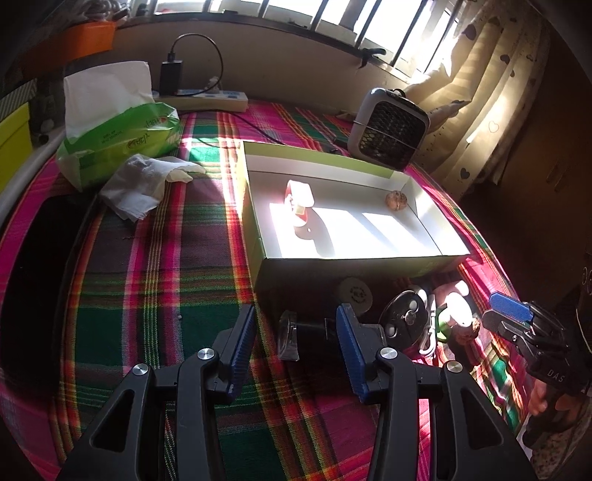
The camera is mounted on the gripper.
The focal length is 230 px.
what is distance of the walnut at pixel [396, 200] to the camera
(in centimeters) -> ~25.8 centimeters
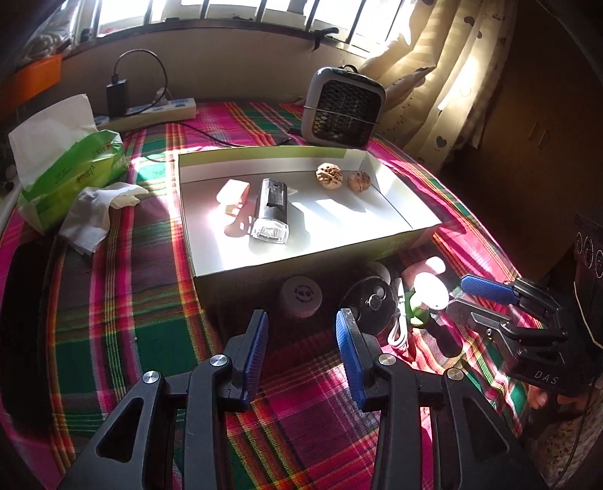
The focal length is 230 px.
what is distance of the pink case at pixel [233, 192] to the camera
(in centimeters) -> ~18.0 centimeters
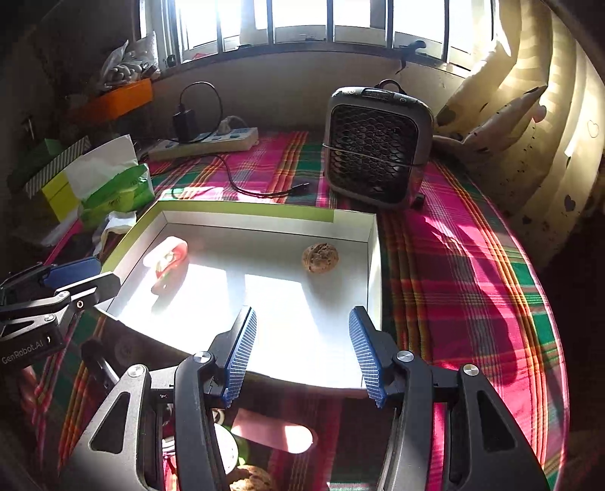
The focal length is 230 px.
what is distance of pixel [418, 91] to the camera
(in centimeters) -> ~39.4 centimeters
